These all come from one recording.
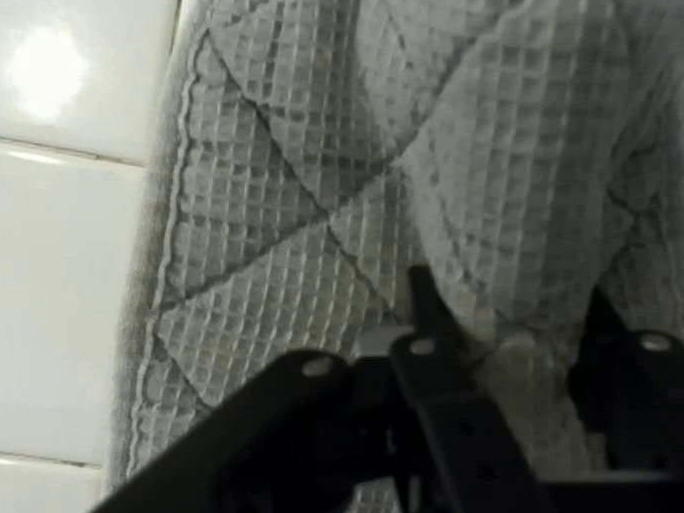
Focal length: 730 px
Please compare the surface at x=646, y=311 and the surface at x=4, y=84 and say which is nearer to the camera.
The surface at x=646, y=311.
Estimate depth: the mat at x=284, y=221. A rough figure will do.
About 169 mm.
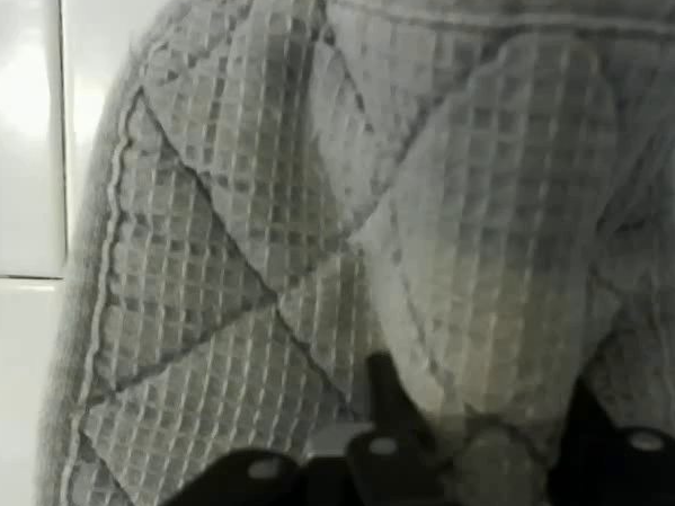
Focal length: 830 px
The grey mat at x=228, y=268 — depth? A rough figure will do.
About 167 mm.
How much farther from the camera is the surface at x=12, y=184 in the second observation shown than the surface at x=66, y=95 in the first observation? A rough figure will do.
51 mm.
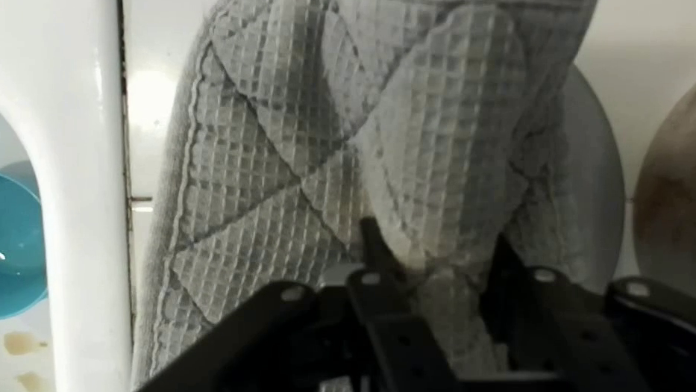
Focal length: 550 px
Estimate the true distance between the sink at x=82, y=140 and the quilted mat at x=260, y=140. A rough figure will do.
About 77 mm.
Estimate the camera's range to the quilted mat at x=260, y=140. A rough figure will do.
About 164 mm.
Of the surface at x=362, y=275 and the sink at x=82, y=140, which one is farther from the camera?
The sink at x=82, y=140.
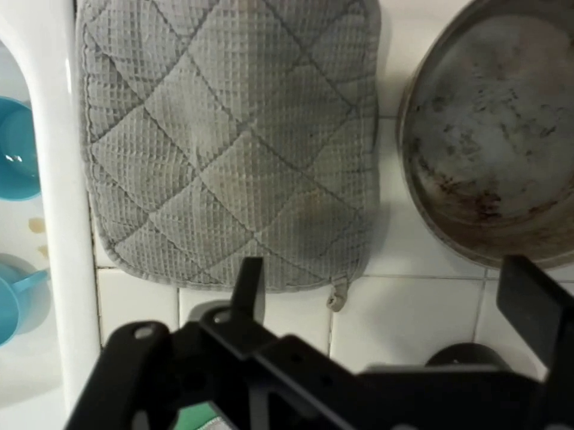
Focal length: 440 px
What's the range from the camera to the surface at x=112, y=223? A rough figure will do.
About 290 mm.
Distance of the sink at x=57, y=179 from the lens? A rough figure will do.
About 290 mm.
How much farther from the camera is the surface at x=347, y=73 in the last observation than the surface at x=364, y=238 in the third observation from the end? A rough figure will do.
88 mm.
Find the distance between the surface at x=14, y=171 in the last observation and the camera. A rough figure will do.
About 454 mm.
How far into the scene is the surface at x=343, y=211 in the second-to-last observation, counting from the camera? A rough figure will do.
About 173 mm.
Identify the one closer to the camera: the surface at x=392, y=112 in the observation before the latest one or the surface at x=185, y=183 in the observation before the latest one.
The surface at x=392, y=112 in the observation before the latest one.
